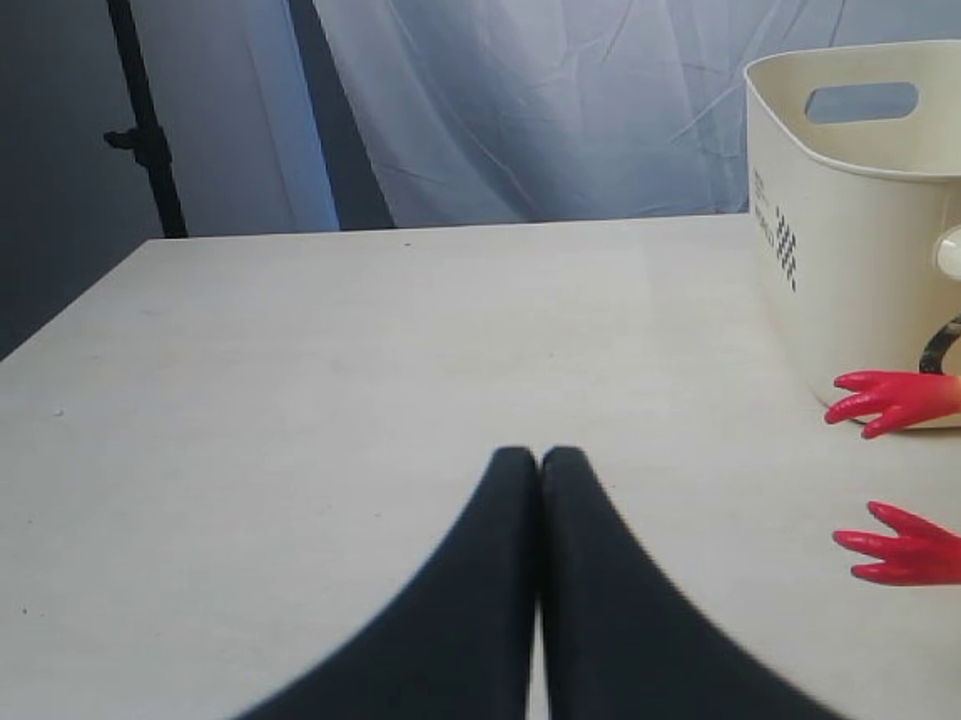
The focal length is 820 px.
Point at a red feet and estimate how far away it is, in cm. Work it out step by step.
Position in the image: (926, 555)
Edges: (905, 585), (924, 520)
Size in pixels = sqrt((924 - 905)^2 + (585 - 520)^2) = 68 px
Physical size: about 2.1 cm
Depth = focal length * physical size / size in pixels = 820 * 2.1 / 68 = 25.3 cm
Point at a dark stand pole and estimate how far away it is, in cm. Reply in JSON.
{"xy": [146, 139], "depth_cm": 78.6}
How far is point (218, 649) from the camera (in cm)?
34.2
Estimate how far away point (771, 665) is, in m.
0.314
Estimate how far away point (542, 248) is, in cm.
65.7
